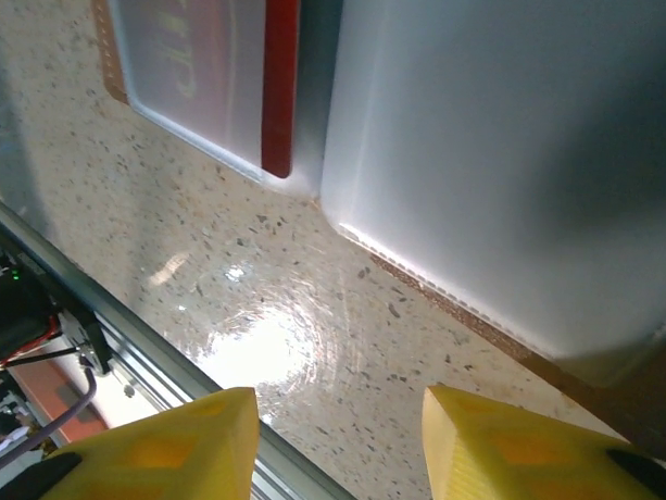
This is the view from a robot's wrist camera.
Next: depth of the spot at pixel column 152, row 303 minus depth of the spot at pixel column 120, row 121. I need it in m. Format: JSON
Answer: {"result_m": 0.069}
How far do you reckon the spot at pixel column 120, row 121 is from the spot at pixel column 542, row 346? I need it in m. Format: JSON
Answer: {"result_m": 0.150}
Is the spot at pixel column 524, row 35 less than 0.1 m out from the lens? Format: JSON
Answer: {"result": true}
Please determine how far apart the spot at pixel column 192, row 388 and the spot at pixel column 152, row 303 are. I need it in m. Format: JSON
Answer: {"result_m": 0.056}
How far is the spot at pixel column 192, row 388 from where the picture was taken? I need it in m. Format: JSON
Answer: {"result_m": 0.239}
